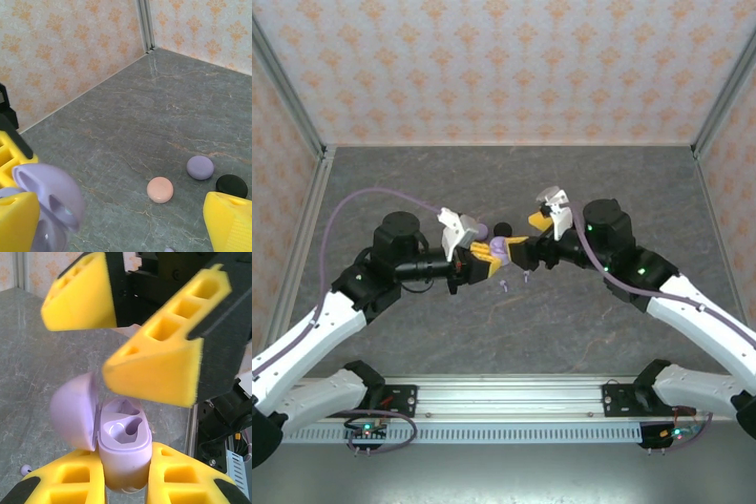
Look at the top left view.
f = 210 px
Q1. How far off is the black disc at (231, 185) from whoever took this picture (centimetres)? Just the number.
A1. 35.1

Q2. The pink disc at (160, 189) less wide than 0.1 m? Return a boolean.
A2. true

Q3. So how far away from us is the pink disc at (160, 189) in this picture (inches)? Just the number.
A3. 14.8

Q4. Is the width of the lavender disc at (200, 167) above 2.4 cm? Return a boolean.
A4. true

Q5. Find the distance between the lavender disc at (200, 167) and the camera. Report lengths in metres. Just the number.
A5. 0.387

